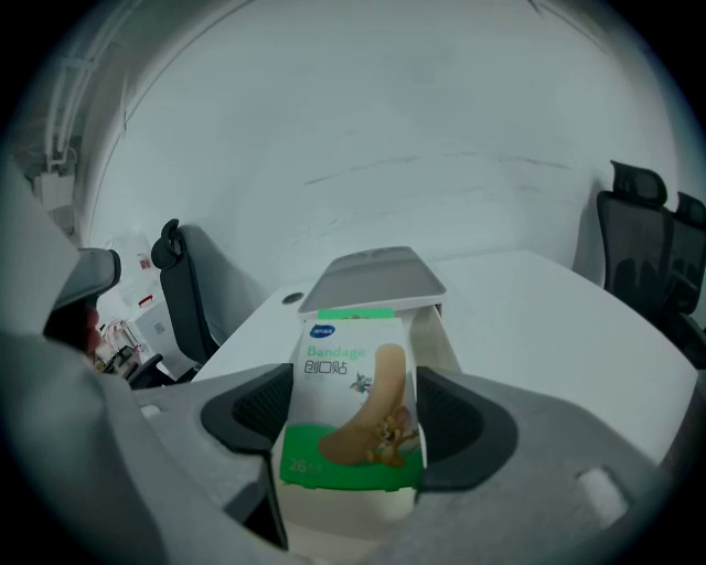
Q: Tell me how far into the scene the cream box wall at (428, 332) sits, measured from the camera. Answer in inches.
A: about 7.9 in
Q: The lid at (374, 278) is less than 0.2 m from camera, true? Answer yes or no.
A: no
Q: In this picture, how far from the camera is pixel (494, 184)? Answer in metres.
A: about 0.383 m
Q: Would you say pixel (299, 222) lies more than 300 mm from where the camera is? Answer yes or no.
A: yes
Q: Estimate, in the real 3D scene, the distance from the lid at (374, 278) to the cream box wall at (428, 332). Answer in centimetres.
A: about 11.7 cm
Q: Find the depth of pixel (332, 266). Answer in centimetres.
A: about 38.0 cm
